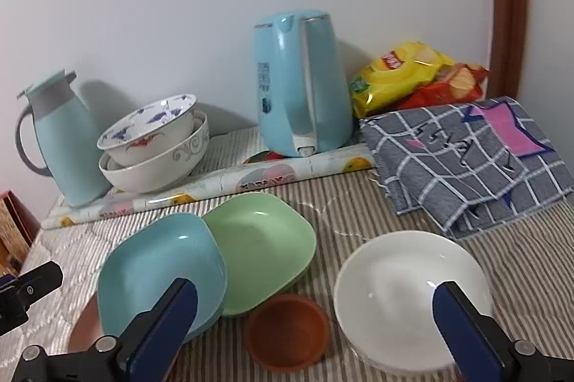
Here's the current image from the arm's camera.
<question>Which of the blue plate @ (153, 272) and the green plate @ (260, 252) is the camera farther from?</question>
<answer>Comparing the green plate @ (260, 252) and the blue plate @ (153, 272), the more distant object is the green plate.</answer>
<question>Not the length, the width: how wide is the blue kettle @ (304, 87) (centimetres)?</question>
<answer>The true width of the blue kettle @ (304, 87) is 13.0 centimetres.</answer>
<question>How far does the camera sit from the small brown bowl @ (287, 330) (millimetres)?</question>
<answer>The estimated depth of the small brown bowl @ (287, 330) from the camera is 245 millimetres.</answer>
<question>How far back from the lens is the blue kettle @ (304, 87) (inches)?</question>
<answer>The estimated depth of the blue kettle @ (304, 87) from the camera is 12.4 inches.</answer>
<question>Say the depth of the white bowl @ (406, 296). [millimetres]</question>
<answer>The distance between the lens and the white bowl @ (406, 296) is 248 millimetres.</answer>
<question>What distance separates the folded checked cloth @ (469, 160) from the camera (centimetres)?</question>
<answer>From the viewpoint of this photo, the folded checked cloth @ (469, 160) is 34.1 centimetres away.</answer>
